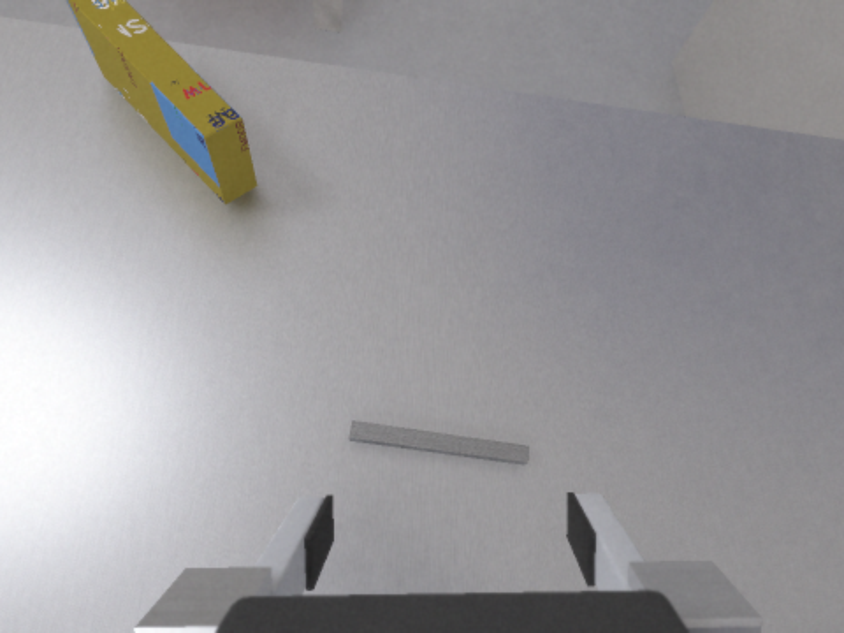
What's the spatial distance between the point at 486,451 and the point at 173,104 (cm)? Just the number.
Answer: 27
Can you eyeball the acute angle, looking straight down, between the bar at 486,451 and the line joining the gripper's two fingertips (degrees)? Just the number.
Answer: 7
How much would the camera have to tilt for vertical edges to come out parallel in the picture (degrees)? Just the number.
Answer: 65
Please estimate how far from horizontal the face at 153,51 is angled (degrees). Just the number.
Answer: 0
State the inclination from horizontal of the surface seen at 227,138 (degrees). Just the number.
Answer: 89
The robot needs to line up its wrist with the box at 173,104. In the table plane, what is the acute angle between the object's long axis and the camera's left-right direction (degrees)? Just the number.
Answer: 46
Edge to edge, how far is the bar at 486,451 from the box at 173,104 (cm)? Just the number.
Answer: 17
